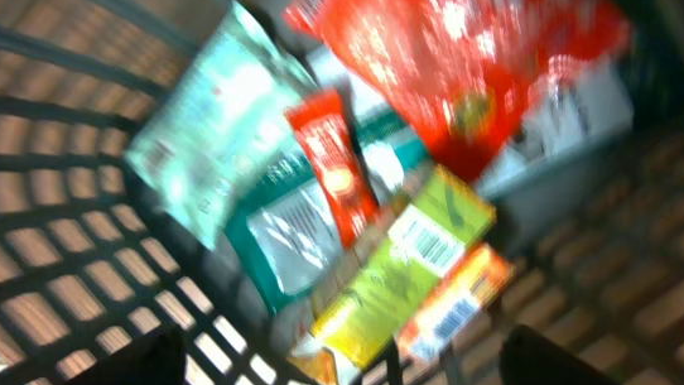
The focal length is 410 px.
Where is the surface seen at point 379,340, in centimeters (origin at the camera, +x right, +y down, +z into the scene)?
(2.0, 7.9, 21.8)

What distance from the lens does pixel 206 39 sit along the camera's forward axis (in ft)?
0.826

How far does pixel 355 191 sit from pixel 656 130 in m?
0.184

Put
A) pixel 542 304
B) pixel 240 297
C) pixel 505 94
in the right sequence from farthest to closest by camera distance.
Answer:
pixel 240 297 → pixel 505 94 → pixel 542 304

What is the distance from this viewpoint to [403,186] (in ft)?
0.818

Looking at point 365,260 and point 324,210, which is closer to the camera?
point 365,260

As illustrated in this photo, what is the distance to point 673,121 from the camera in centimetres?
24.0

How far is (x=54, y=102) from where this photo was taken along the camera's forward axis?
8.09 inches

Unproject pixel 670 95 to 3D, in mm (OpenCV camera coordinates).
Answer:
(196, -58, 244)

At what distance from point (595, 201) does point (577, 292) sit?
0.068 meters

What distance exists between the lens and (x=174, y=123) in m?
0.257

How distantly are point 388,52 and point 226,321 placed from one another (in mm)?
201

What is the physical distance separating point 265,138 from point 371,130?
0.066 m

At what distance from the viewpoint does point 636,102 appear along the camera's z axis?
0.246 meters

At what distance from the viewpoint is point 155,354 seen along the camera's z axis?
0.086 meters

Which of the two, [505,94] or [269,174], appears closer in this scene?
[505,94]

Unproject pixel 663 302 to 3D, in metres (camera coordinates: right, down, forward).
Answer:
(0.129, 0.044, 0.162)

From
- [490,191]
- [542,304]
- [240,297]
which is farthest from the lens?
[240,297]

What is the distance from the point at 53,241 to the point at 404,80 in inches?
8.09

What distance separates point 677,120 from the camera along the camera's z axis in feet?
0.785

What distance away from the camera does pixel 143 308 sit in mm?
229

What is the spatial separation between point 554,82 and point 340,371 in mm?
197

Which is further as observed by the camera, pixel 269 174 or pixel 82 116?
pixel 269 174
